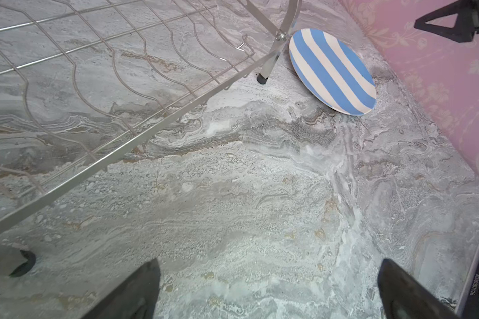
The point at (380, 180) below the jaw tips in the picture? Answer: No.
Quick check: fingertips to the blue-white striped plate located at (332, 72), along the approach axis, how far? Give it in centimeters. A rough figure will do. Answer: Approx. 40 centimeters.
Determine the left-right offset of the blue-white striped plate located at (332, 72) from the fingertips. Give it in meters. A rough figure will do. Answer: Around 0.13 meters to the right.
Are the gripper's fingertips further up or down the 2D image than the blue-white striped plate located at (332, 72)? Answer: The gripper's fingertips are further down in the 2D image.
